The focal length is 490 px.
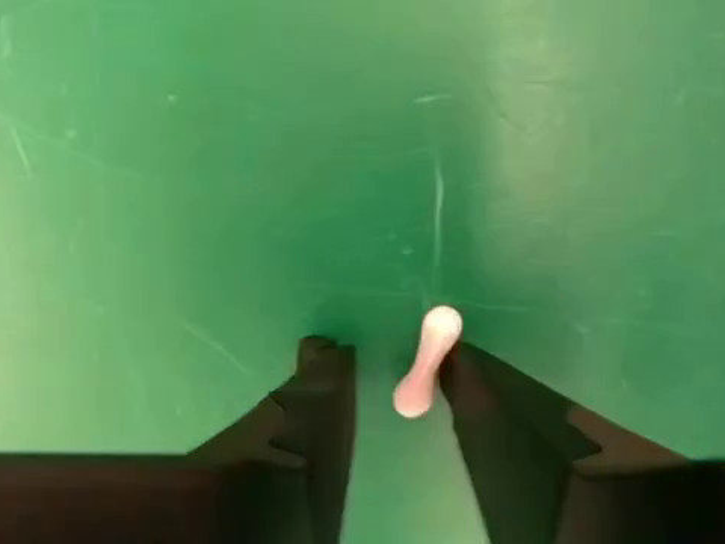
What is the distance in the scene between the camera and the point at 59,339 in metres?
0.124

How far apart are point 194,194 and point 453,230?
0.062m

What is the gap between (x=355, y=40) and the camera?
0.355 feet

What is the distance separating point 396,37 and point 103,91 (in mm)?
69

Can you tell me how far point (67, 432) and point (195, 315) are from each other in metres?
0.048

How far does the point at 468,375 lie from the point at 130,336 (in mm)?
86

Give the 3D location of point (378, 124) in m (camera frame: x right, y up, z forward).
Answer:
(0.004, 0.033, 0.110)

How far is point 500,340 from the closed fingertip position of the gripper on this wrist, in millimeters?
24

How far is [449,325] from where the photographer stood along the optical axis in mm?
114

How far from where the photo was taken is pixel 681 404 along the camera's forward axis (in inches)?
4.68

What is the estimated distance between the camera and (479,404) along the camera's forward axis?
0.237 ft

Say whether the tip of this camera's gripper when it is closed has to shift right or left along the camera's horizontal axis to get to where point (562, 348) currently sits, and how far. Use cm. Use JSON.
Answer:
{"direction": "right", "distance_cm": 3.8}

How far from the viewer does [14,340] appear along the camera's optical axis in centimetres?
12.4

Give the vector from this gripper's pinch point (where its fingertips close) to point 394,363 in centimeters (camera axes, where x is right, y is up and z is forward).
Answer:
(-0.4, 0.2, -2.0)

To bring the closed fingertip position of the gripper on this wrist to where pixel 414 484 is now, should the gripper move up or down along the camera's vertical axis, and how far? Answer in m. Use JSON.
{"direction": "down", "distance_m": 0.034}

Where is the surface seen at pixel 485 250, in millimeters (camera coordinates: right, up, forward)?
(28, 5, 113)

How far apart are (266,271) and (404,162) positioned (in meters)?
0.041

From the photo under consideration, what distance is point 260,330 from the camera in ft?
0.396

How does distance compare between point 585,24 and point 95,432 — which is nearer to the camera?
point 585,24

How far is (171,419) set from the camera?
0.127 meters

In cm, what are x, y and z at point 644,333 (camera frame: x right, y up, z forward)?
(6.6, -1.4, 11.6)

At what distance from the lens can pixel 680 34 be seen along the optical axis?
0.105 m
